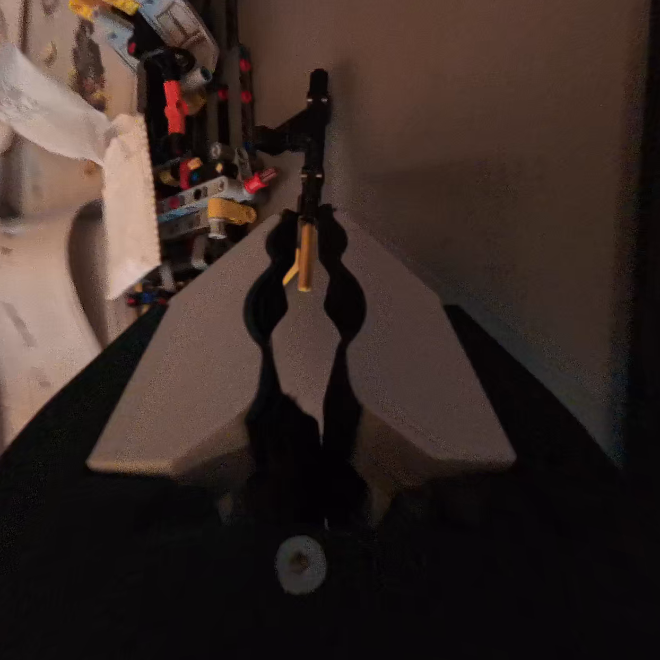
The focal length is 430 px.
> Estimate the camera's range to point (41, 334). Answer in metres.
About 0.279 metres
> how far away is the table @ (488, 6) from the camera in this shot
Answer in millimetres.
About 126 millimetres
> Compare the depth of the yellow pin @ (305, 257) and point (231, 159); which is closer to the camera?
The yellow pin @ (305, 257)
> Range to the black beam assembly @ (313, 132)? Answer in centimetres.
About 15.1 centimetres
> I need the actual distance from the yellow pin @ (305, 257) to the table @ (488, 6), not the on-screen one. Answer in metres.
About 0.100 metres
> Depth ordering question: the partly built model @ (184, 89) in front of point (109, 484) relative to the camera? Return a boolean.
False
